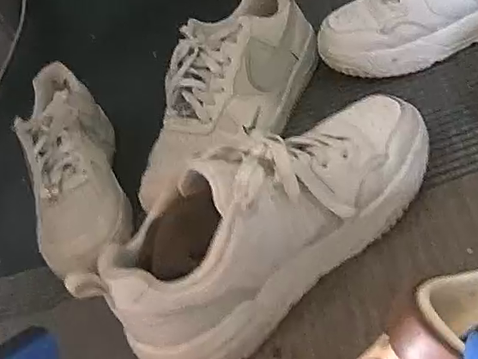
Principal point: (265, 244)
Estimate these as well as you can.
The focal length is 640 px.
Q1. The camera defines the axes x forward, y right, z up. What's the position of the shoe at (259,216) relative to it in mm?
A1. 413, -4, -19

